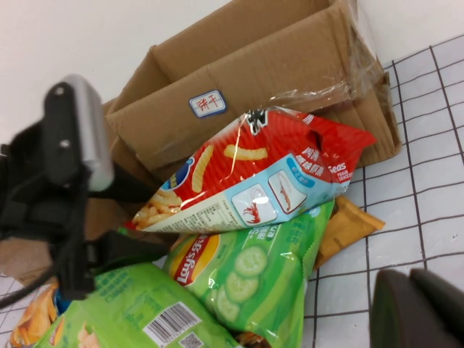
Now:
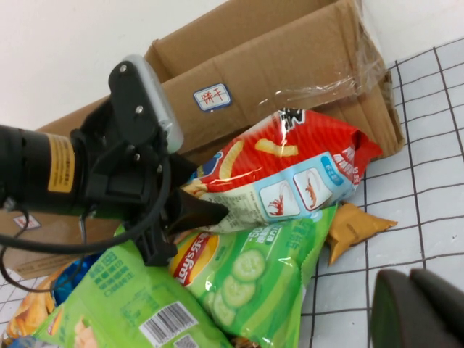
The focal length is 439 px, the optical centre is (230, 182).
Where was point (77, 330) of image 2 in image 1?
[80, 337]
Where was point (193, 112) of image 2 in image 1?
[189, 119]
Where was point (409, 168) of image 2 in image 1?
[408, 168]
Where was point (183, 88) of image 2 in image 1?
[179, 95]
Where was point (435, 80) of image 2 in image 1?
[432, 79]
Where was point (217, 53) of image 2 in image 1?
[214, 58]
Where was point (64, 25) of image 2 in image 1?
[60, 35]
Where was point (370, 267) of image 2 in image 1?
[371, 269]
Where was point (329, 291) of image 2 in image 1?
[330, 294]
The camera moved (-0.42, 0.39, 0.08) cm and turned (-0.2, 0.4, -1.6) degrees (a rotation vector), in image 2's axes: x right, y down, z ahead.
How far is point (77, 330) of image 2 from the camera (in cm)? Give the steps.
Match in image 1: (80, 337)
Lens distortion: small
Corrected for the turn = (80, 337) rotated by (0.2, -0.4, 1.6) degrees = (72, 331)
Shift in x = 72 - 77 = -5 px, too small to triangulate
Depth by eye ~ 38.3 cm
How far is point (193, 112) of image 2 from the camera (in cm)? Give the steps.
Match in image 1: (189, 119)
Lens distortion: small
Corrected for the turn = (189, 119) rotated by (0.2, -0.4, 1.6) degrees = (188, 116)
Shift in x = 188 - 193 = -5 px, too small to triangulate
Depth by eye ~ 47.2 cm
